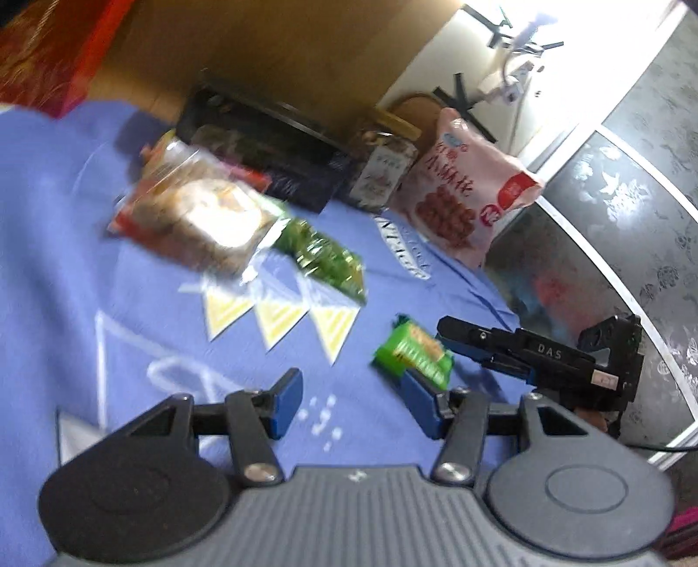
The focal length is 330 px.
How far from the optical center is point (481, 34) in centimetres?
40.1

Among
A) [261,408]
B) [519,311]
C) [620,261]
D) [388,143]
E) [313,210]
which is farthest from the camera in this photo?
[519,311]

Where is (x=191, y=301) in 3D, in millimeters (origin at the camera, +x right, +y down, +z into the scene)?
(-95, 1, 171)

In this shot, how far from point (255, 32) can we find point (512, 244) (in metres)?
0.713

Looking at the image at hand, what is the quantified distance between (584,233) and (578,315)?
0.623 feet

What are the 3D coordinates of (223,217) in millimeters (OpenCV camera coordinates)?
(-91, -57, 205)

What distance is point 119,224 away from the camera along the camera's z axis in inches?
6.16

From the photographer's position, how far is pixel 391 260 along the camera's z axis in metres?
0.414

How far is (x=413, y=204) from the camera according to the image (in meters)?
0.562

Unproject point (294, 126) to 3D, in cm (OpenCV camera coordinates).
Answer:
(-6.2, -17.2, 28.5)

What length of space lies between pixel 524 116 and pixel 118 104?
2.525ft

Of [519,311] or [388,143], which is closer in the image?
[388,143]

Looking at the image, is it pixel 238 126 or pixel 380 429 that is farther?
pixel 238 126

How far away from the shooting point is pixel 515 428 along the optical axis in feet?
0.294

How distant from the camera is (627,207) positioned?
52.1cm

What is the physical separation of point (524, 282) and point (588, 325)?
0.194 meters

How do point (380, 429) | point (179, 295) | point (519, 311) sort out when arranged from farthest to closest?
point (519, 311) > point (380, 429) > point (179, 295)

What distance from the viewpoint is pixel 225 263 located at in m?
0.198

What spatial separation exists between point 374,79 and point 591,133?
1.899 ft

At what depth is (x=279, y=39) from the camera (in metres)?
0.320

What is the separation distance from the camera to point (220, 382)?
149 millimetres

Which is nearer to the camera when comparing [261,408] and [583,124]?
[261,408]

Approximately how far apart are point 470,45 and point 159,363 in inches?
24.76
